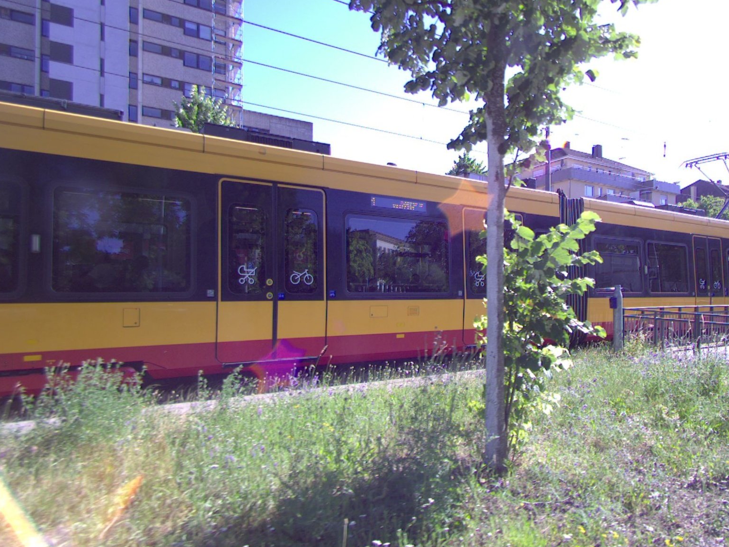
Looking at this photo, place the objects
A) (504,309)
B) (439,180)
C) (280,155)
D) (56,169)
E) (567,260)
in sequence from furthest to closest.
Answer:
(439,180) → (280,155) → (56,169) → (504,309) → (567,260)

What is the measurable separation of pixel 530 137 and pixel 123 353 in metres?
5.06

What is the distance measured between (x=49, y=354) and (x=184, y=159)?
2647 mm

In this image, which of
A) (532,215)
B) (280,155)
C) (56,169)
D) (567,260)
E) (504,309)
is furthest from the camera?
(532,215)

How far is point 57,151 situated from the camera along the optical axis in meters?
5.43

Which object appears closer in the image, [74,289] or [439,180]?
[74,289]

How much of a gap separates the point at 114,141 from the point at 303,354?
350cm

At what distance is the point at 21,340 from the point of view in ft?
17.2

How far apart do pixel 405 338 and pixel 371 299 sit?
896mm

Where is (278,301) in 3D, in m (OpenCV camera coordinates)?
(-1.19, 0.37, 6.57)

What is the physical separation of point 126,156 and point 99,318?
1863 mm

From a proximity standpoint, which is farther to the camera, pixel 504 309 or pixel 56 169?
pixel 56 169

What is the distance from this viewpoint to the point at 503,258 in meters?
3.57

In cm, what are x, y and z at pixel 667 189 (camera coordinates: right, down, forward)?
(4089, -1090, 6052)

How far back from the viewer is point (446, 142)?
3693 millimetres

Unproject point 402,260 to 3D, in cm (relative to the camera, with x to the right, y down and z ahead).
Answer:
(62, -20, 757)

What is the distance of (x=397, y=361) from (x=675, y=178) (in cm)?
6837

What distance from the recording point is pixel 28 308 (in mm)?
5273

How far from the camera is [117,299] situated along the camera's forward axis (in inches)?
223

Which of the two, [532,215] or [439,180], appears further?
[532,215]

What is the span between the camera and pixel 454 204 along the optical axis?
26.6 ft

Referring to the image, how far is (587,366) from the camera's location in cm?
655

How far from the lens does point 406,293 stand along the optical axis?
752 centimetres
